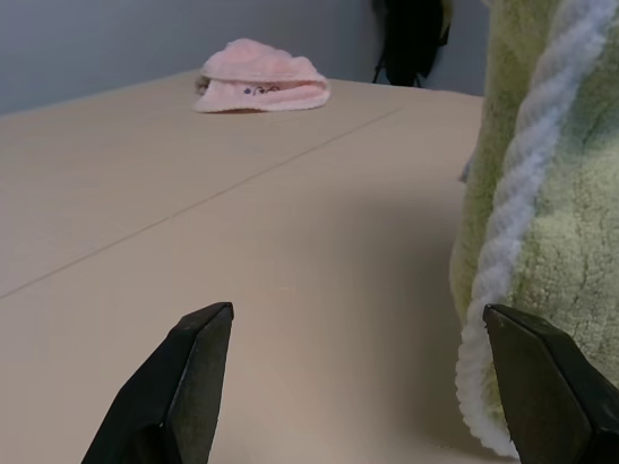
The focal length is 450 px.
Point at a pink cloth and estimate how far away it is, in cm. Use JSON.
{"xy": [247, 76], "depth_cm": 75.6}
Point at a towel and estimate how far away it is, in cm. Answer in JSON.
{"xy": [569, 232], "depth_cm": 13.5}
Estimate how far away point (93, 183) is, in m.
0.49
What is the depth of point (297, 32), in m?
1.55
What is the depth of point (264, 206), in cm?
41.8
